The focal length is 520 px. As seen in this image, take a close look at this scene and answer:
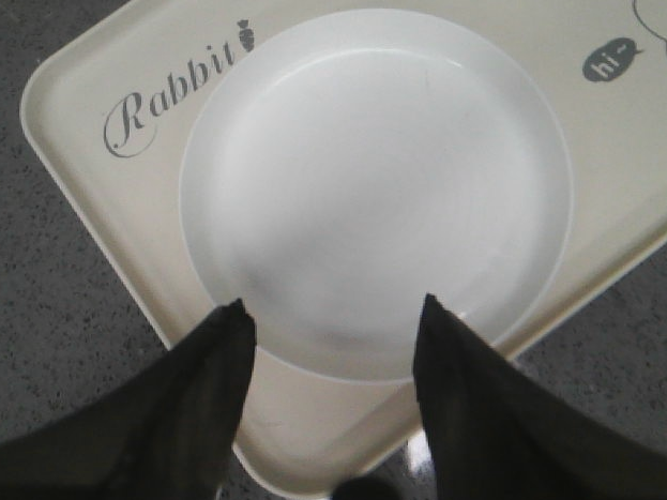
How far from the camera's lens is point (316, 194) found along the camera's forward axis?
10.31 inches

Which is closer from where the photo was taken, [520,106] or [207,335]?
[207,335]

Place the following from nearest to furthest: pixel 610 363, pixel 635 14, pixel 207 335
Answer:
pixel 207 335, pixel 610 363, pixel 635 14

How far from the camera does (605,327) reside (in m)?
0.243

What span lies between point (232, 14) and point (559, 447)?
27.4cm

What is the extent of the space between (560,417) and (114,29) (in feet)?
0.950

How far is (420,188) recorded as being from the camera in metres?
0.258

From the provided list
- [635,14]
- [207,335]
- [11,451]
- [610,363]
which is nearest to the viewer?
[11,451]

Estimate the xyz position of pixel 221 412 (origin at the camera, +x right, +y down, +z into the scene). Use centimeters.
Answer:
(-2.2, 3.2, 10.5)

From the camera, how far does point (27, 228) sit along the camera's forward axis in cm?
27.5

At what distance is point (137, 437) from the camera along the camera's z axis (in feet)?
0.231

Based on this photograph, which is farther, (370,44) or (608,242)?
(370,44)

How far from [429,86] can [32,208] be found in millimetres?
216

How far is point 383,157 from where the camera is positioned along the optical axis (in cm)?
26.2

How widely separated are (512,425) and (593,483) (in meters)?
0.016

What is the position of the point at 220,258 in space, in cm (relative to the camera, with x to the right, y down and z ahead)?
(-5.5, 0.4, 25.6)

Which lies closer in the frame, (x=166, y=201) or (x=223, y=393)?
(x=223, y=393)

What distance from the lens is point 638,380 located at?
237mm

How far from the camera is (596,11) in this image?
0.265 meters

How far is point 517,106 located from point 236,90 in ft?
0.458

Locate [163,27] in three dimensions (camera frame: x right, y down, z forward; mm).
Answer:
(-93, -122, 283)

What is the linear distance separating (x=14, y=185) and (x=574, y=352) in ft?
0.957

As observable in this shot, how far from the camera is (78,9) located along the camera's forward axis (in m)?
0.292
